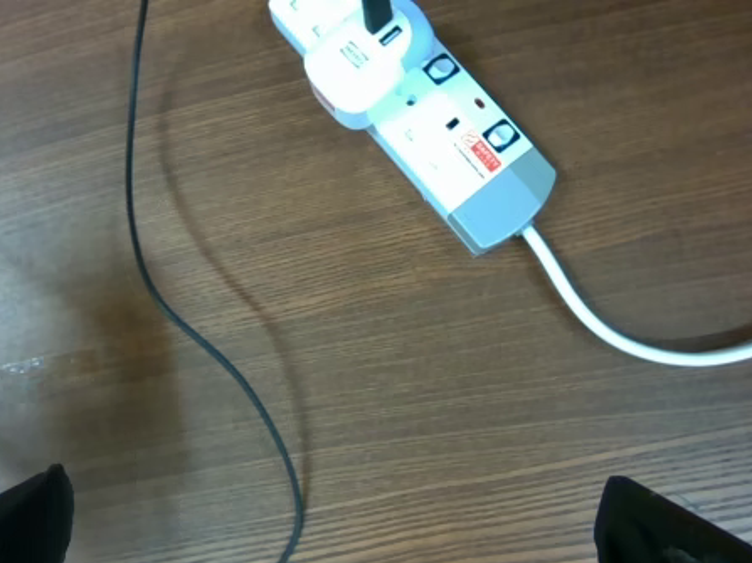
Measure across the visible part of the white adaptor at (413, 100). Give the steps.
Actual span ≈ 6.7 cm
Edge pixels: (372, 135), (458, 64)
Span in the image = sqrt((458 - 372)^2 + (135 - 64)^2) = 112 px
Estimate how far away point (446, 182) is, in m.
0.318
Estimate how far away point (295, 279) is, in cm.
34.8
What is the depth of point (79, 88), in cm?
37.1
